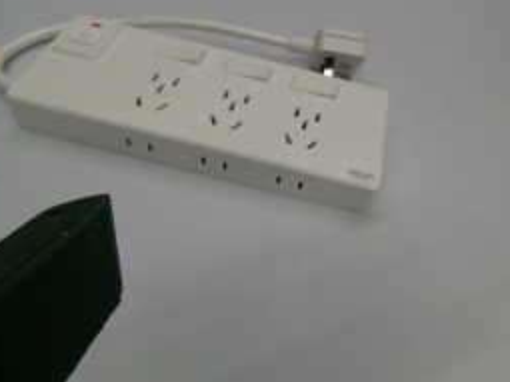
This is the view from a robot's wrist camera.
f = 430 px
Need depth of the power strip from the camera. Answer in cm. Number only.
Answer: 24.9
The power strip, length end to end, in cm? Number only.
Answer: 21.1
